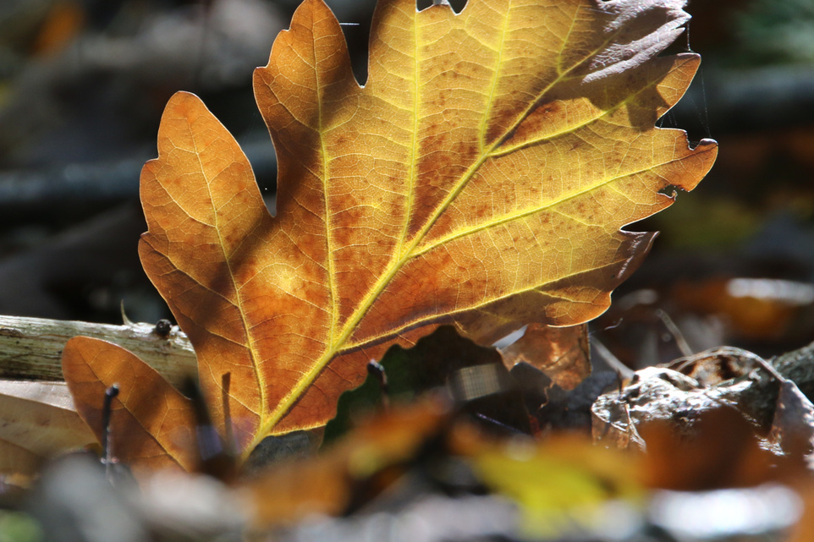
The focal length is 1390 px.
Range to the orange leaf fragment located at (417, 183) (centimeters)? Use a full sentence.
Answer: The camera sees the orange leaf fragment located at (417, 183) at a depth of 20.3 centimeters.
